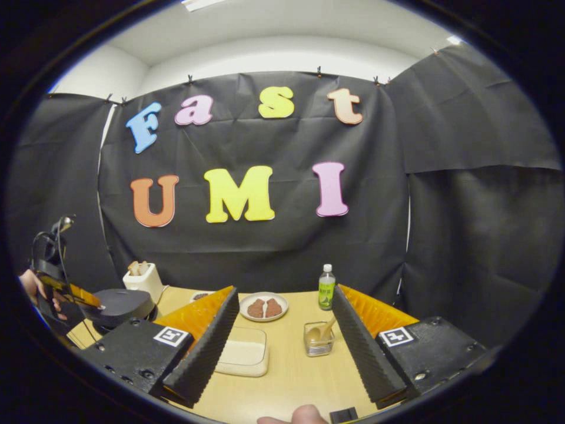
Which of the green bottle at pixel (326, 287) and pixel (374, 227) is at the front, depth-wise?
the green bottle at pixel (326, 287)
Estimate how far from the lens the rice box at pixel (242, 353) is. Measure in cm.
40.2 centimeters
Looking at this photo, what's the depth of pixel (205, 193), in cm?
92.0 centimeters
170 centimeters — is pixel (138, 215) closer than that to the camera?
yes
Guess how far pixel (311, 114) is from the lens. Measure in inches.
36.8 inches
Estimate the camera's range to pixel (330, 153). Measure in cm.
94.8 centimeters
